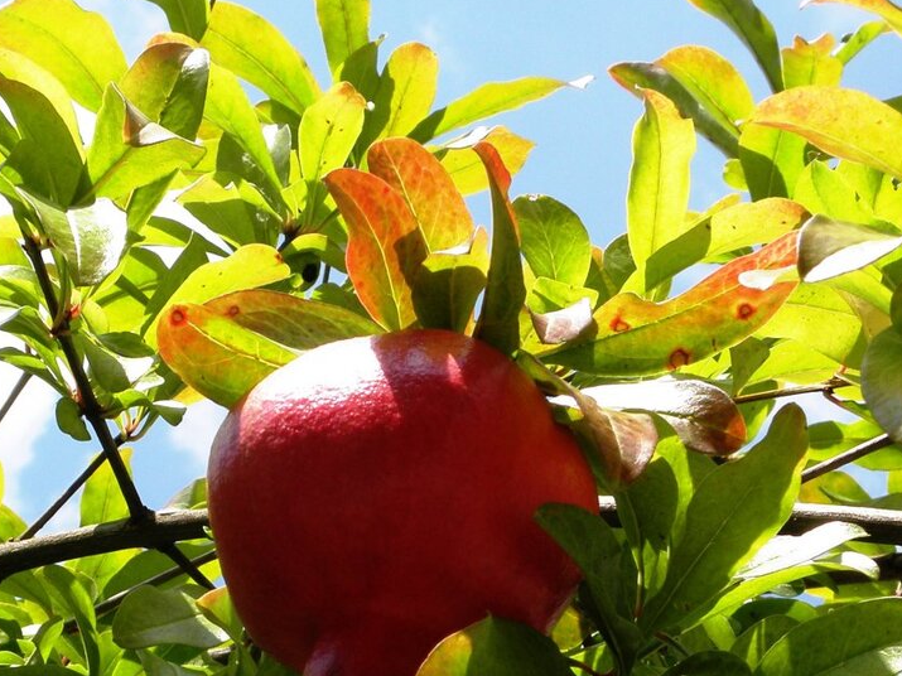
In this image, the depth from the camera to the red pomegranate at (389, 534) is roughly 43.2 centimeters.
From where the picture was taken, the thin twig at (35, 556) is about 59.7 centimeters away.
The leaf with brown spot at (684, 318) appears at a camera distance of 49.4 centimeters.
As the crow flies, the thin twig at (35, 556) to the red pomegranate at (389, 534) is 18.9 centimeters.
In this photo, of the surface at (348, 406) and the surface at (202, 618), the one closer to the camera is the surface at (348, 406).
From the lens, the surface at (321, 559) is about 43.4 centimeters away.
